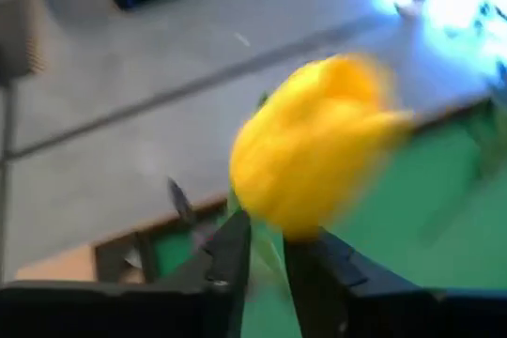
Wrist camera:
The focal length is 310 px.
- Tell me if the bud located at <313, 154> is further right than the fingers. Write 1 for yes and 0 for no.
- 1
